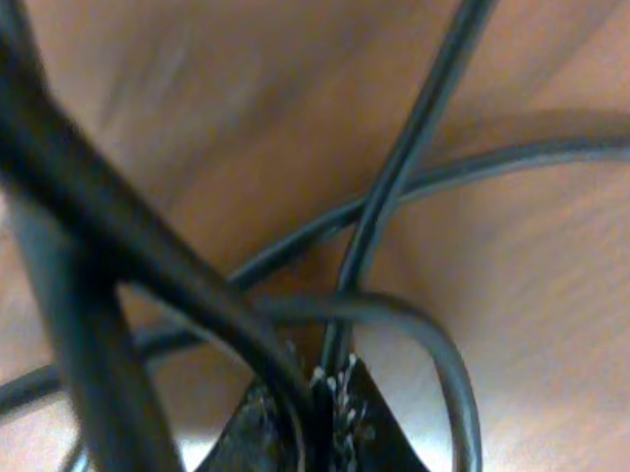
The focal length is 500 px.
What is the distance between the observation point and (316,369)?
0.099 m

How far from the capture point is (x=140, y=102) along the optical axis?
91 mm

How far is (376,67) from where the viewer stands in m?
0.091

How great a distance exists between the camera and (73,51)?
0.089 m

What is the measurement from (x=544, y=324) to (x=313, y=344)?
46 millimetres

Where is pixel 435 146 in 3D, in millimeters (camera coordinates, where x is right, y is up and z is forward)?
(23, 17, 94)

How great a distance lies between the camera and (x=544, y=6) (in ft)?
0.300

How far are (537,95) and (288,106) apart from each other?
1.84 inches

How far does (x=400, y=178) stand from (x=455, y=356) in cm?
3.7

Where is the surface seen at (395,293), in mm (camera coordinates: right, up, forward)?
(16, -11, 98)

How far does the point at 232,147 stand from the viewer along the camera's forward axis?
3.64 inches

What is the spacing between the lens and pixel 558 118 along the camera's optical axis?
0.094m

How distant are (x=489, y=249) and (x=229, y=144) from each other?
5.4 centimetres

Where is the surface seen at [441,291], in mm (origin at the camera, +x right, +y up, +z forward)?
(25, -11, 99)

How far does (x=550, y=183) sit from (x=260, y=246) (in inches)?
2.24

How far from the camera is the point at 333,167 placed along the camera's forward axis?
9.4 centimetres

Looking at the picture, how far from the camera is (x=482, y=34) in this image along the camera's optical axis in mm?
92
